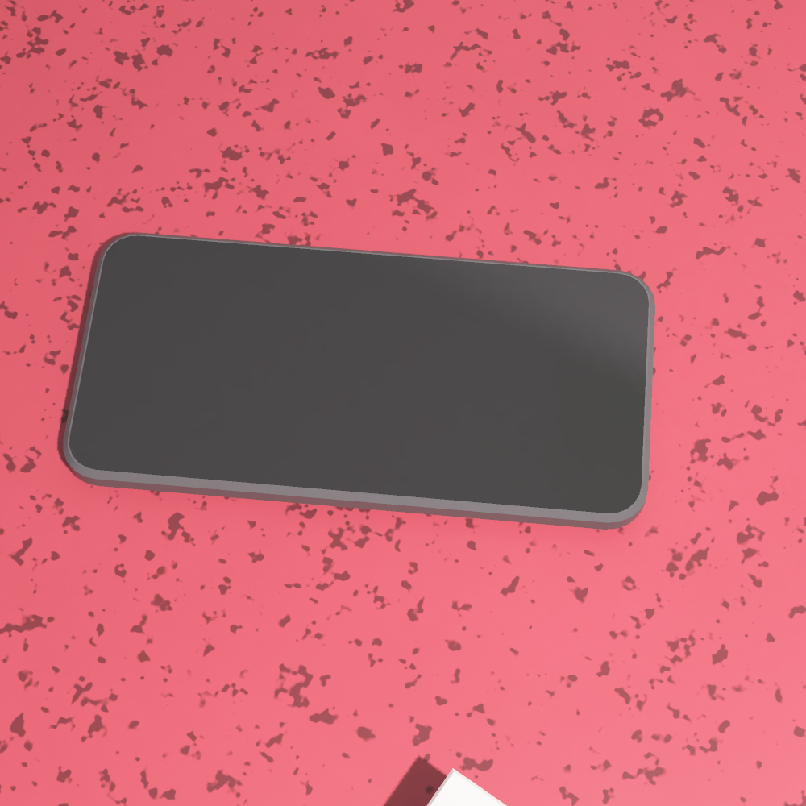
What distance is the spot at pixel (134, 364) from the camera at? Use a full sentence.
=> The estimated depth of the spot at pixel (134, 364) from the camera is 46.0 centimeters.
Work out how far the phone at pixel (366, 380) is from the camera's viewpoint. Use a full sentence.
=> Looking through the camera, the phone at pixel (366, 380) is about 45.7 centimeters away.
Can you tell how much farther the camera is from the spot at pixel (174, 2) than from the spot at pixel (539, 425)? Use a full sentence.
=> The depth gap between the spot at pixel (539, 425) and the farther spot at pixel (174, 2) is 6.9 centimeters.
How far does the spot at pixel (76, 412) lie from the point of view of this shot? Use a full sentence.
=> Relative to the camera, the spot at pixel (76, 412) sits at a depth of 45.4 centimeters.
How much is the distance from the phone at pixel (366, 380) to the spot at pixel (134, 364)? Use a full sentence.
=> The straight-line distance between the phone at pixel (366, 380) and the spot at pixel (134, 364) is 6.3 centimeters.
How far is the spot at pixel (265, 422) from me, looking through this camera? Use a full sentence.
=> As far as I can tell, the spot at pixel (265, 422) is 45.2 centimeters from the camera.
